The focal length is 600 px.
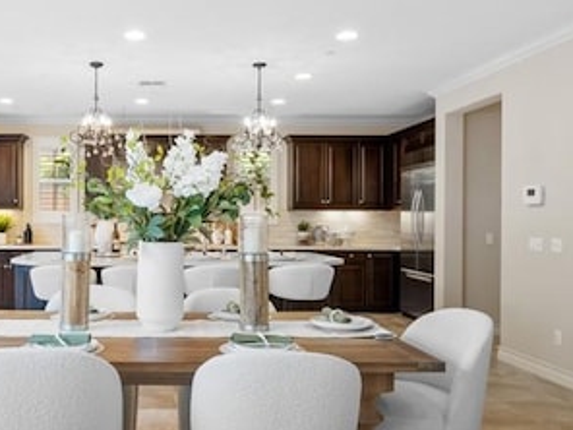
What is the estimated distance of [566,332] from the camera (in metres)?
5.01

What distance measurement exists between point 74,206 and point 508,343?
5.50m

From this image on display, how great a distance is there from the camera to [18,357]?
1.62 m

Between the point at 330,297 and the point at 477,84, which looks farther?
the point at 330,297

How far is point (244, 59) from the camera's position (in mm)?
5392

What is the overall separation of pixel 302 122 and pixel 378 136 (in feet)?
3.31

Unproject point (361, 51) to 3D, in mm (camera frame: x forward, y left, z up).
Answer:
(5326, -584, 1382)

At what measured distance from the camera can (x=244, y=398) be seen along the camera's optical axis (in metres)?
1.76

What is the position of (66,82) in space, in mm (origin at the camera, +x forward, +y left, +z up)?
(5940, 2280, 1383)

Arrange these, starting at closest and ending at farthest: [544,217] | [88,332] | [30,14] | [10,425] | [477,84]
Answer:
[10,425]
[88,332]
[30,14]
[544,217]
[477,84]

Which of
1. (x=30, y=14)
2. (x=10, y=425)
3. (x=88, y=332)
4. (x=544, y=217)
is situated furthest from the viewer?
(x=544, y=217)

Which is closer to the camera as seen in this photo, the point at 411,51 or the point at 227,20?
the point at 227,20

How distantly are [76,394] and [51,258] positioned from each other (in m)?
3.74

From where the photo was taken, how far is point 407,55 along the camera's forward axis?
18.1 ft

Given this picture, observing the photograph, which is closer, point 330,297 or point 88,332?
point 88,332

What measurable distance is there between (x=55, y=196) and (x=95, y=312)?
5.94 metres

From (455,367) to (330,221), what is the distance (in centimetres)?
628

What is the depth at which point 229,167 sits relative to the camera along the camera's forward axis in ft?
26.5

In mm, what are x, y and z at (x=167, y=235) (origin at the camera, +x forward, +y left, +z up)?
(2369, 481, -82)

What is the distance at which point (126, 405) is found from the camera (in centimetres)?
273

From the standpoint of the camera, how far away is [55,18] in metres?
4.03

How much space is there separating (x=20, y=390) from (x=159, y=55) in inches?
157

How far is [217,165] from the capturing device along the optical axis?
2.32 meters
